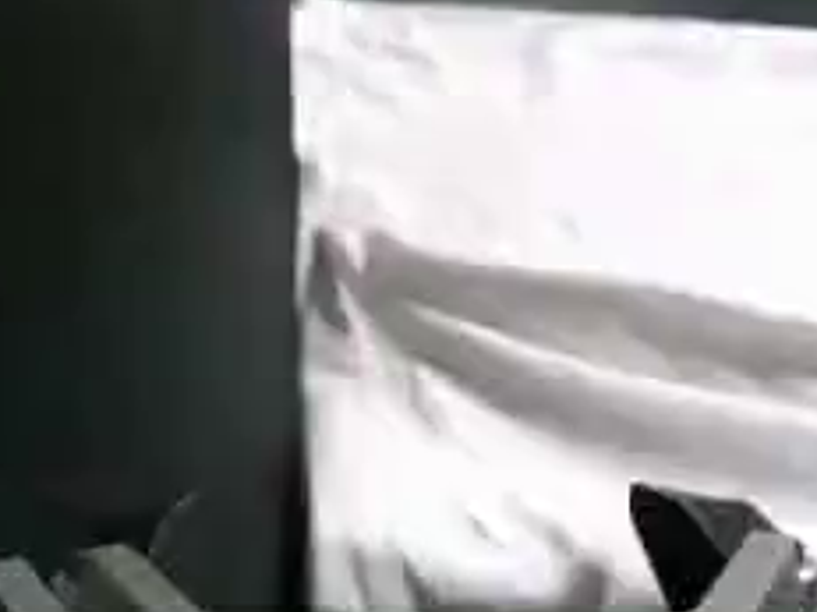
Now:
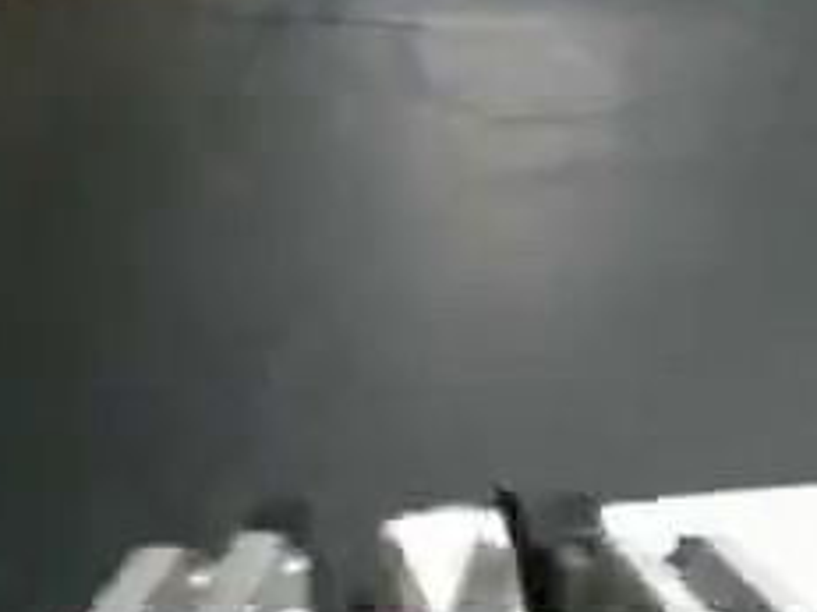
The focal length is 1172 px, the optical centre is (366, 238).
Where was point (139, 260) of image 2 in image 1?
[15, 165]
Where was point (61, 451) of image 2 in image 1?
out of view
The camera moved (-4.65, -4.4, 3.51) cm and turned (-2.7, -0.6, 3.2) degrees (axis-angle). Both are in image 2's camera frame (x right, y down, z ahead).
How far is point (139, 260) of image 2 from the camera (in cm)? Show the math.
Match in image 1: (15, 165)
Lens distortion: small
Without the rotation = (15, 165) rotated by (2.7, 0.6, -3.2) degrees = (22, 129)
Shift in y = 129 - 260 = -131 px
Pixels from centre = 129 - 238 = -109 px
Depth = (focal length * move down - pixels from centre * move ahead) / shift = (1172 * (-4.4) - (-109) * 3.51) / (-131) = (-5156.8 - (-382.59)) / (-131) = -4774.21 / (-131) = 36.4 cm
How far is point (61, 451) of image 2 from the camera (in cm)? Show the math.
Match in image 1: out of view, so can't triangulate
Estimated depth ≈ 29.4 cm
